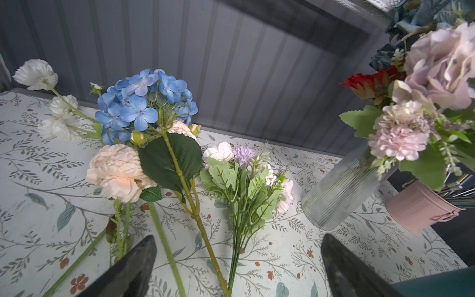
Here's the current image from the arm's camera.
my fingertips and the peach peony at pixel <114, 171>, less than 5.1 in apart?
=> No
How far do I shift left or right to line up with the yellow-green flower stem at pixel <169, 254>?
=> Left 4 in
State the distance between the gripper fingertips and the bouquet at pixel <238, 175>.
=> About 8 in
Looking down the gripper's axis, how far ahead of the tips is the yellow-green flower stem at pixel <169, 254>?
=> About 3 in
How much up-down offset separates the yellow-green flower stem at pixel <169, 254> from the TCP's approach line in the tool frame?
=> Down 6 in
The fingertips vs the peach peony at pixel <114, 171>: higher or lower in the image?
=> Lower
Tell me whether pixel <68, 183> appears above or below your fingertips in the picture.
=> Above
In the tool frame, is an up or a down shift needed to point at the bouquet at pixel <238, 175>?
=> Down
